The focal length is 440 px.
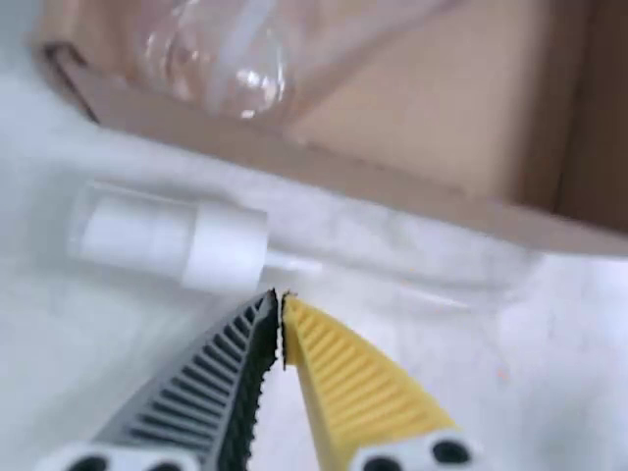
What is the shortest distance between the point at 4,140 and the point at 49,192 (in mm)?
17

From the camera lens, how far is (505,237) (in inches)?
6.25

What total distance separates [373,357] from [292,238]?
0.05 meters

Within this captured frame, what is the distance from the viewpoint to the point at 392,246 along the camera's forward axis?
0.15 meters

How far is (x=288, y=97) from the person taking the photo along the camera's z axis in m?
0.14

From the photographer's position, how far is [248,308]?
0.12m

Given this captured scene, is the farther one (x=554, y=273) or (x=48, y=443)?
(x=554, y=273)

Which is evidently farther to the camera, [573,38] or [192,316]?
[573,38]

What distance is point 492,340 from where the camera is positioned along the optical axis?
16.2cm

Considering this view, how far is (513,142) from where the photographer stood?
168mm

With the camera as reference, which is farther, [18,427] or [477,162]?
[477,162]

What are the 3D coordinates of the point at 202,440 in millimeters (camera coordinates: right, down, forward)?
(-20, 37, 81)

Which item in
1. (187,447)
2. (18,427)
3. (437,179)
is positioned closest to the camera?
(187,447)

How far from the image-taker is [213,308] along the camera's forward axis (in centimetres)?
13.1

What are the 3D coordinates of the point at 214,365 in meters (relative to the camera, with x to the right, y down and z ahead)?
(-0.022, 0.028, 0.097)

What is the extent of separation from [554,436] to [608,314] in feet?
0.17

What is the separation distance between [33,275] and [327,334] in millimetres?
78

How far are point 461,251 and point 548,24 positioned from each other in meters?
0.10

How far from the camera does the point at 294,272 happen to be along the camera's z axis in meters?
0.14

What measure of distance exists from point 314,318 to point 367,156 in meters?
0.06

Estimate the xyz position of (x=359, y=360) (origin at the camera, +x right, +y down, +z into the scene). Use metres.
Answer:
(0.011, 0.029, 0.104)

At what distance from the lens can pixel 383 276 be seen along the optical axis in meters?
0.15

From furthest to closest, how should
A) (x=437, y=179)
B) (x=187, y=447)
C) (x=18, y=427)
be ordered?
(x=437, y=179) > (x=18, y=427) > (x=187, y=447)
